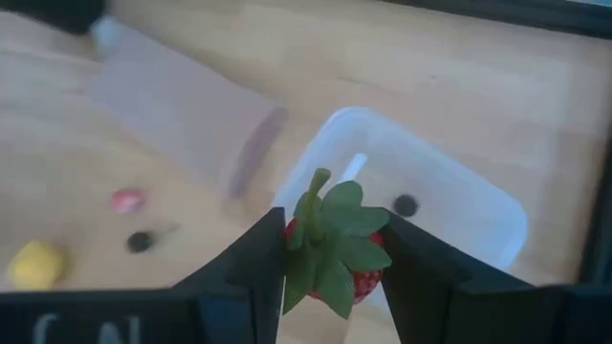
How far are the surface at (342, 242) and the red strawberry seen at (329, 250) from each other? Reply in plain English. ~0.4 centimeters
How far does the surface at (209, 204) sit from the surface at (161, 145)? Reply in plain English. The distance is about 9.1 centimeters.
Range to the red strawberry seen at (329, 250)? Reply in plain English. 8.5 centimeters.
Judging by depth only, is the surface at (209, 204) nearer to the viewer than the surface at (342, 242)? (Y/N) N
Any idea how far the surface at (120, 231) is from the surface at (190, 162)? Reply in plain English. Best guess: 12.2 centimeters.
